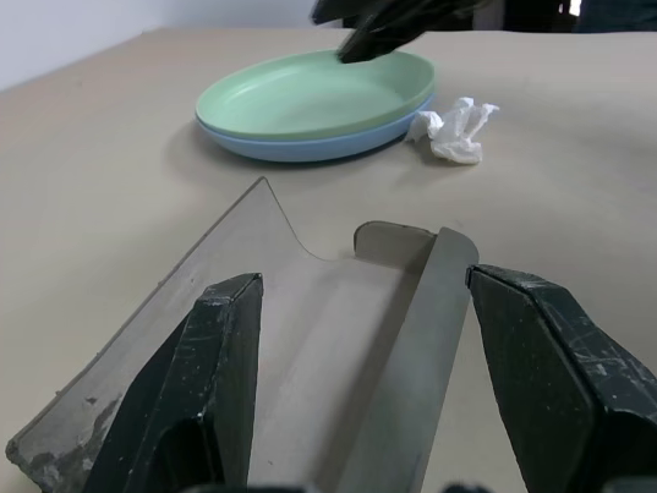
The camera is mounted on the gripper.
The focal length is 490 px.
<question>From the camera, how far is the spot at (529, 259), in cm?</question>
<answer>Roughly 24.3 centimetres from the viewpoint.</answer>
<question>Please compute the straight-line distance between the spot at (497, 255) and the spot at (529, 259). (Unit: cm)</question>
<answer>Roughly 1.5 centimetres.</answer>
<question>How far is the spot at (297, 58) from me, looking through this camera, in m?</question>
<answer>Approximately 0.501 metres.</answer>
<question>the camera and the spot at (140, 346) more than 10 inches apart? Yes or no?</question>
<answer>no</answer>
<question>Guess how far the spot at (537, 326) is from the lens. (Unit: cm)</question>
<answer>Somewhere near 7.5 centimetres.</answer>
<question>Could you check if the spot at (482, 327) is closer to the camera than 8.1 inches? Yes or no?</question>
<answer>yes</answer>
